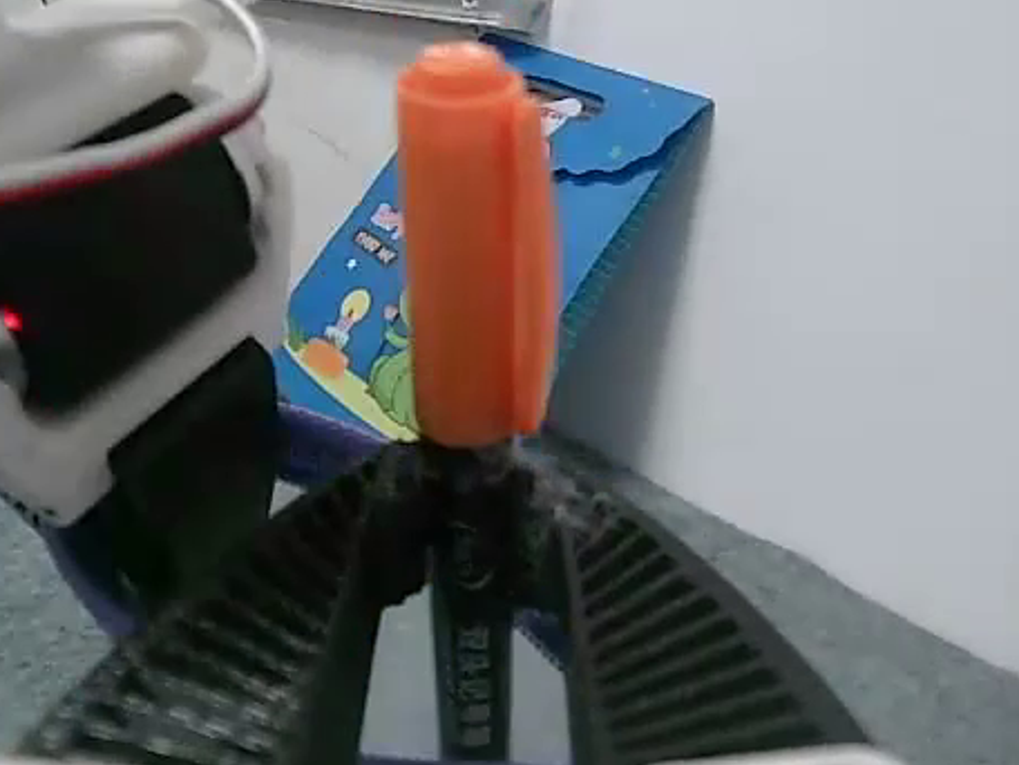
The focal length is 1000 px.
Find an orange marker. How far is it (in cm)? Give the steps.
Pixel: (472, 242)
Edges: (469, 44), (493, 444)
Apparent size = sqrt((493 - 469)^2 + (444 - 44)^2) = 401 px
Real size: about 4.6 cm
Depth = focal length * real size / apparent size = 1000 * 4.6 / 401 = 11.5 cm
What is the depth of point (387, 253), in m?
0.597
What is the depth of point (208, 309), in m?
0.120
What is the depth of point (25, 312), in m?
0.099
